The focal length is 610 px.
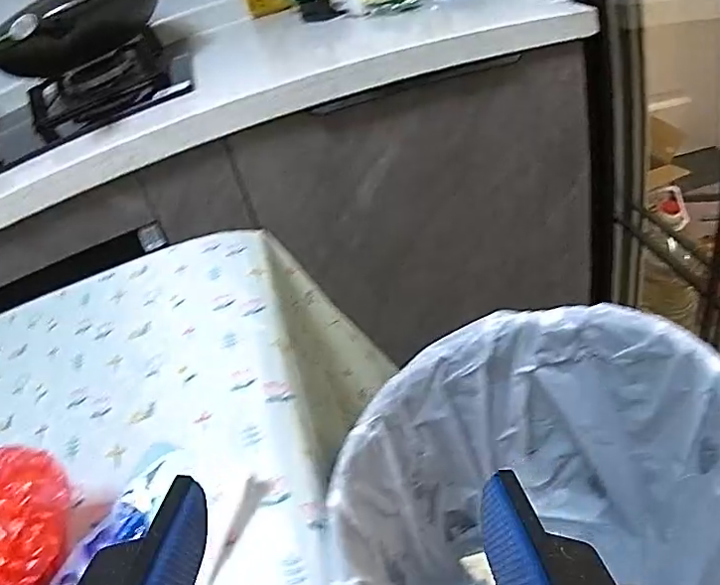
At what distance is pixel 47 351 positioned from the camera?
0.48 metres

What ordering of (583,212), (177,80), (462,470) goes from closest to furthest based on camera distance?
(462,470), (177,80), (583,212)

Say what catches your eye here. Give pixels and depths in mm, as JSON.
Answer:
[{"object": "lined bin", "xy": [619, 425], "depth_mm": 395}]

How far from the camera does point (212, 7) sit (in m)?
1.13

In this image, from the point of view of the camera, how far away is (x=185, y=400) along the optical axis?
39.2 centimetres

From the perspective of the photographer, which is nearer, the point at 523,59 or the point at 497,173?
the point at 523,59

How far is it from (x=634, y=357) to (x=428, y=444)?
0.14 meters

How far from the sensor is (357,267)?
890mm

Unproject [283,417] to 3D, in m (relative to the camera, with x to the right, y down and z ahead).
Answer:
(-0.046, 0.074, 0.361)

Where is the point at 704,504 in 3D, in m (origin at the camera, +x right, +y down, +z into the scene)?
(0.227, 0.133, 0.340)

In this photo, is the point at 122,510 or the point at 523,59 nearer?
the point at 122,510

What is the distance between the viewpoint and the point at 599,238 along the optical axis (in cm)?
98.6

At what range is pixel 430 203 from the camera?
2.831 ft

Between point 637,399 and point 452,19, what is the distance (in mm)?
618

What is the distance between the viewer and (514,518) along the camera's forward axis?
3.88 inches

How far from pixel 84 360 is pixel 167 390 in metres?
0.10

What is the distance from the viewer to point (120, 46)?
86.5cm

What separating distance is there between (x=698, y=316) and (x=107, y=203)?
0.84 metres
